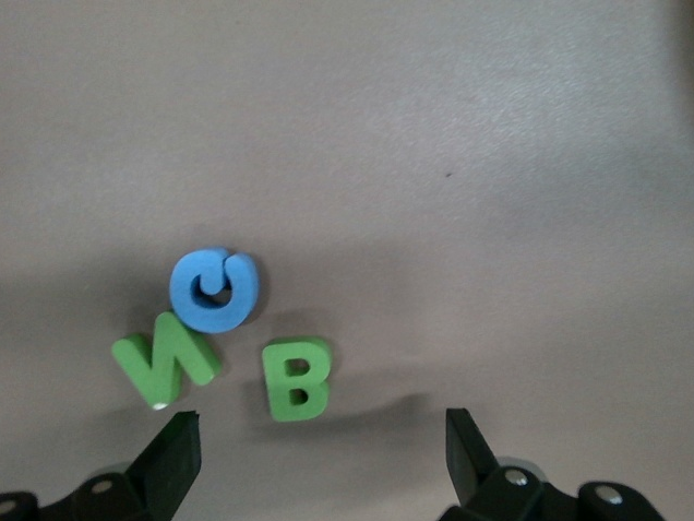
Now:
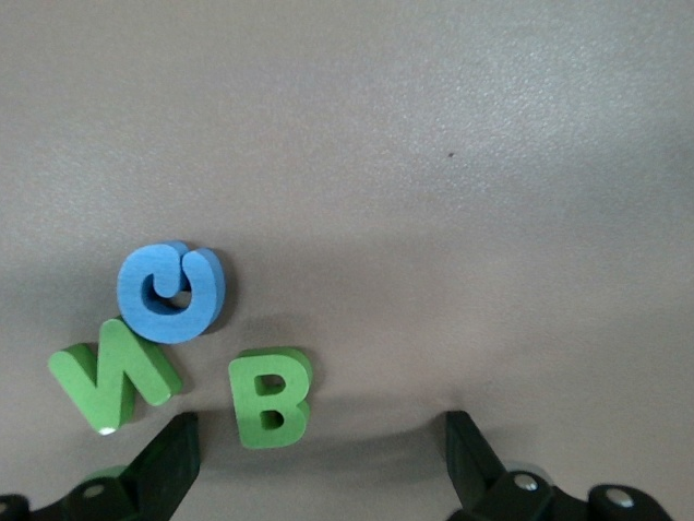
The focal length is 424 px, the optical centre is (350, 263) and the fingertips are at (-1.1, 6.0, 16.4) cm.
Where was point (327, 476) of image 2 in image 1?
[343, 445]
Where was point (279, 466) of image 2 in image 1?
[303, 435]
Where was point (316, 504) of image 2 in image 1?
[334, 468]
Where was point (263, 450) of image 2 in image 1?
[290, 422]
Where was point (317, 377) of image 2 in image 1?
[336, 361]
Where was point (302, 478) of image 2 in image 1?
[322, 446]
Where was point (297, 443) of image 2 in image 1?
[319, 416]
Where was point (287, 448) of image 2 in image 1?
[310, 420]
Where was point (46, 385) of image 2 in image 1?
[109, 367]
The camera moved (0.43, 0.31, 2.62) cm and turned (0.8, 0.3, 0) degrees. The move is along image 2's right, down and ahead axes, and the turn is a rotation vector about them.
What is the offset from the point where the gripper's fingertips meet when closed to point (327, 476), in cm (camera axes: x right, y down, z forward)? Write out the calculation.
Match in image 1: (343, 445)
Lens distortion: small
With the camera's turn undone = (343, 445) rotated by (-0.8, -0.3, 0) degrees = (341, 452)
Disparity in y = 452 − 476 = -24 px
Pixels from centre = 452 − 263 = 189 px
Depth = (focal length × move down − pixels from centre × move ahead) / disparity = (424 × 0.31 − 189 × 2.62) / (-24) = (131.44 − 495.18) / (-24) = -363.74 / (-24) = 15.2 cm
Right of the camera = (x − centre x) × depth / focal length = (327 − 350) × 15.2 / 424 = -0.8 cm
Down from the camera = (y − centre y) × depth / focal length = (476 − 263) × 15.2 / 424 = 7.6 cm
From the fingertips = (right, down, depth) − fingertips = (-0.8, 7.6, 15.2) − (-1.1, 6.0, 16.4) = (0.3, 1.6, -1.2) cm
Between the fingers? maybe
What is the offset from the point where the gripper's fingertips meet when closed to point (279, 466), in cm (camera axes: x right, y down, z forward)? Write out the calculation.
Match in image 1: (303, 435)
Lens distortion: small
With the camera's turn undone = (303, 435) rotated by (-0.8, -0.3, 0) degrees = (300, 442)
Disparity in y = 442 − 466 = -24 px
Pixels from centre = 442 − 263 = 179 px
Depth = (focal length × move down − pixels from centre × move ahead) / disparity = (424 × 0.31 − 179 × 2.62) / (-24) = (131.44 − 468.98) / (-24) = -337.54 / (-24) = 14.1 cm
Right of the camera = (x − centre x) × depth / focal length = (279 − 350) × 14.1 / 424 = -2.4 cm
Down from the camera = (y − centre y) × depth / focal length = (466 − 263) × 14.1 / 424 = 6.8 cm
From the fingertips = (right, down, depth) − fingertips = (-2.4, 6.8, 14.1) − (-1.1, 6.0, 16.4) = (-1.3, 0.8, -2.3) cm
Between the fingers? yes
